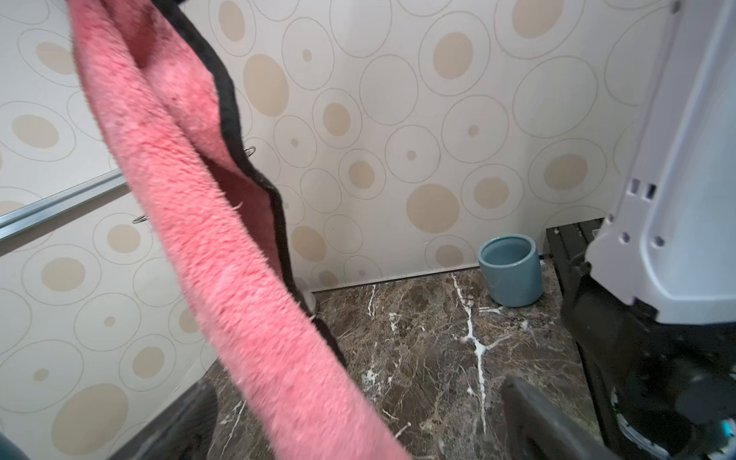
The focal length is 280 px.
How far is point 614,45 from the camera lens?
0.385 metres

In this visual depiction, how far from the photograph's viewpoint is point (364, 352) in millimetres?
476

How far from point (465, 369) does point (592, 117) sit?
0.386 metres

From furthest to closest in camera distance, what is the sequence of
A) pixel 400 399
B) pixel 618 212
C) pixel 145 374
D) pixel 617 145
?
pixel 145 374, pixel 617 145, pixel 400 399, pixel 618 212

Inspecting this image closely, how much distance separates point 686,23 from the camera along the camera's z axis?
0.130 meters

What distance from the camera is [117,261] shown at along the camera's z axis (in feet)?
1.887

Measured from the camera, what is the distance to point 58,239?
19.85 inches

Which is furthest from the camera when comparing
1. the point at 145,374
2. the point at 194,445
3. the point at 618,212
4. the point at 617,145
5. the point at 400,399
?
the point at 145,374

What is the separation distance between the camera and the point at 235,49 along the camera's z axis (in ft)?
1.790

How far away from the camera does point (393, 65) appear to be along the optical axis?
1.562 ft

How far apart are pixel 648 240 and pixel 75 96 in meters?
0.893

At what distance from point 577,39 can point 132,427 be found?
972 millimetres

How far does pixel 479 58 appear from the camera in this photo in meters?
0.436

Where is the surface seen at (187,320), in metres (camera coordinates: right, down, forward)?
(-0.432, 0.203, 0.667)

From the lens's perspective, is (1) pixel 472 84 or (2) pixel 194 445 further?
(1) pixel 472 84

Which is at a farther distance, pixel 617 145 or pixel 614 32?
pixel 617 145

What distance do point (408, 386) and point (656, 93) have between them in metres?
0.367

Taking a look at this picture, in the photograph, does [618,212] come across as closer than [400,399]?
Yes

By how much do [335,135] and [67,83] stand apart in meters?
0.550

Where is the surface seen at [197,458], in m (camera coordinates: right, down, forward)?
(-0.050, 0.063, 0.082)

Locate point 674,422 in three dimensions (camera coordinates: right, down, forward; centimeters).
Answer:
(23.4, 13.8, 22.3)

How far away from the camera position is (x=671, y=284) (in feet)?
0.511

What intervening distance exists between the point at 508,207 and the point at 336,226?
0.369 meters
